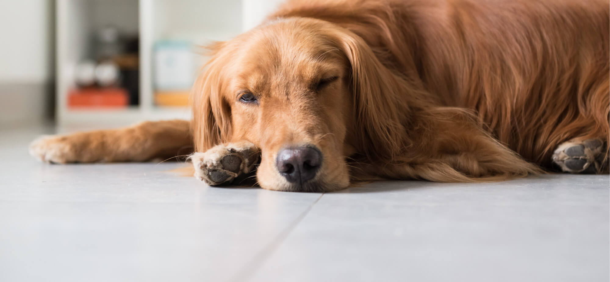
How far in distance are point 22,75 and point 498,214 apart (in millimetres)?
4442

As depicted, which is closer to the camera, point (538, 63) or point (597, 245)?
point (597, 245)

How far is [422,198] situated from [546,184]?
43cm

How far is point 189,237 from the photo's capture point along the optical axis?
0.98 m

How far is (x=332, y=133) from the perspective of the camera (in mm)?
1583

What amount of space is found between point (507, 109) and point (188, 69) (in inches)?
145

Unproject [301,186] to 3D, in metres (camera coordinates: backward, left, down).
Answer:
(-1.44, 0.01, 0.12)

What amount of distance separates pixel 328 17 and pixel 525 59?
0.71 meters

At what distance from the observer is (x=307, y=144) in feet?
4.65

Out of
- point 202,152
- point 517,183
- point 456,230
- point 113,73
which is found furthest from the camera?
point 113,73

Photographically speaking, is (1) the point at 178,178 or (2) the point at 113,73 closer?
(1) the point at 178,178

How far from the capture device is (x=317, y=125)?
1.51m

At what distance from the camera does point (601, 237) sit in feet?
3.12

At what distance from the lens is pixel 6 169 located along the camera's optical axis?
1907mm

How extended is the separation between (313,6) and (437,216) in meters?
1.23

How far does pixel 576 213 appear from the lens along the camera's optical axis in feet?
3.75

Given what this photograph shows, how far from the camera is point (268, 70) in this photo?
1612 millimetres

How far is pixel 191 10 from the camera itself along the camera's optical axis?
5.57m

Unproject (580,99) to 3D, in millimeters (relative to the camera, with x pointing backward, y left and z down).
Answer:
(-1947, -964, -144)

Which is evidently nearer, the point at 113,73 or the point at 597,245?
the point at 597,245

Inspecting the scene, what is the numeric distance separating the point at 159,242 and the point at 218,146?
0.59 m

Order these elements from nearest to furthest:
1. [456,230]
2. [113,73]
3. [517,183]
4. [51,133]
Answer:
[456,230], [517,183], [51,133], [113,73]

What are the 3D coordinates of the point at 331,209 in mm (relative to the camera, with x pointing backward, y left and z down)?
(-1208, -59, 148)
